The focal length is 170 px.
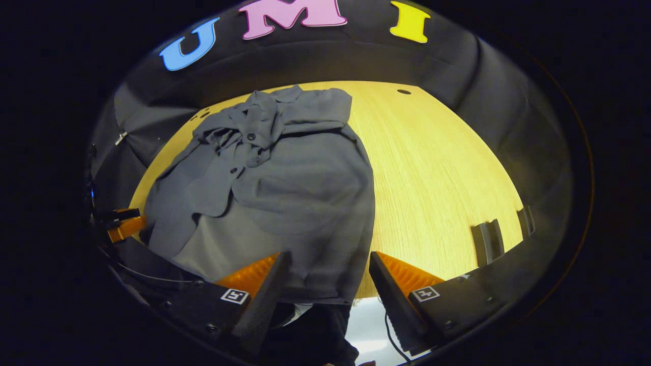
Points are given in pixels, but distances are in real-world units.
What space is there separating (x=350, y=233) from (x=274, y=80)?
0.729 metres

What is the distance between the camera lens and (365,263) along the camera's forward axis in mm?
158

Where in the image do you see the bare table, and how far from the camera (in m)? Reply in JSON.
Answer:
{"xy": [437, 172], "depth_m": 0.232}

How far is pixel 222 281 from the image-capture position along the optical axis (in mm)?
76

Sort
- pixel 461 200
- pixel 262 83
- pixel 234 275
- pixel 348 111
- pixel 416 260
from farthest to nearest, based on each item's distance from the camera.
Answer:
pixel 262 83, pixel 348 111, pixel 461 200, pixel 416 260, pixel 234 275

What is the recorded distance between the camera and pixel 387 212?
20.0 centimetres

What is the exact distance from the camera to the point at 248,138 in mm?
245

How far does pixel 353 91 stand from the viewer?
0.476 m

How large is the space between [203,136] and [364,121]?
1.343ft

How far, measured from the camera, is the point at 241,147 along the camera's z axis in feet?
0.996

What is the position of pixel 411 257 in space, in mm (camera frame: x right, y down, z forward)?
(101, 95, 159)

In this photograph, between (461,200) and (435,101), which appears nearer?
(461,200)

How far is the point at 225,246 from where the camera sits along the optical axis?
0.174m

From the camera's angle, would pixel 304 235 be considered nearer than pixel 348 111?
Yes

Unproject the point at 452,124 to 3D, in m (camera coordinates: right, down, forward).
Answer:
(0.360, -0.203, 0.329)

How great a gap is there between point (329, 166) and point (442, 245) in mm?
211

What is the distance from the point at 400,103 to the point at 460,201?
0.385 metres

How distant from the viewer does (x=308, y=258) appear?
0.551ft
